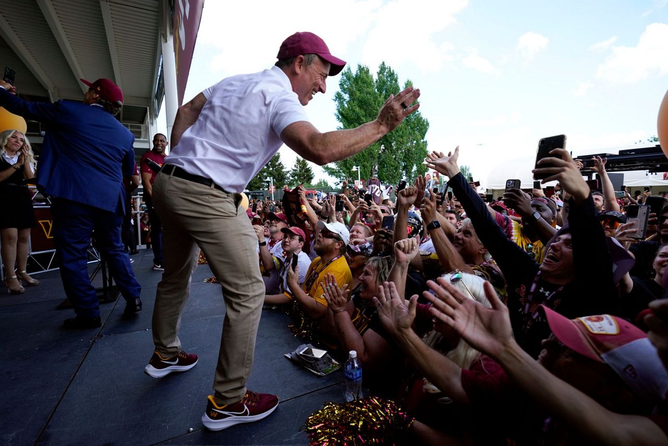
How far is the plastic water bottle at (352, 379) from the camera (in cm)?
183.4
